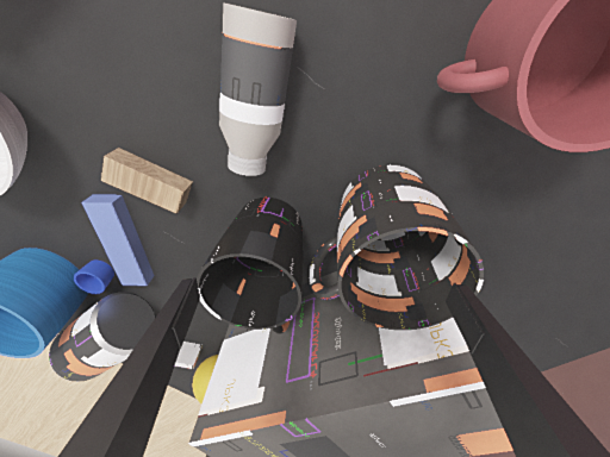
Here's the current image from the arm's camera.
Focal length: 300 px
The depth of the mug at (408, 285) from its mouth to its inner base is 102 mm.
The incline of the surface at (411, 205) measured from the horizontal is 89°.
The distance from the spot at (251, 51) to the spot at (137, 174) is 148 mm.
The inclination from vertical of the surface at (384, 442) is 90°.
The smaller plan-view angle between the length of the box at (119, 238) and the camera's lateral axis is 89°.
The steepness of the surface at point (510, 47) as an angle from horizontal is 90°.
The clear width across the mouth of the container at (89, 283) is 29 mm.
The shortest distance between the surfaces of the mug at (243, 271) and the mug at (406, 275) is 6 mm.
